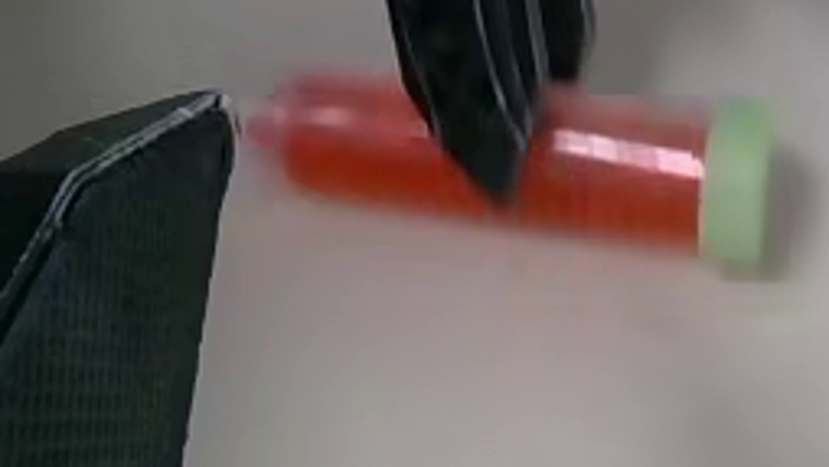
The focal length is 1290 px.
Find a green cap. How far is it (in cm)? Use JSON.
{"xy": [742, 138], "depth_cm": 25.6}
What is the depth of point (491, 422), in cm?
24.2
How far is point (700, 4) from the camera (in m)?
0.338
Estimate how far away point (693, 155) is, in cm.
25.3
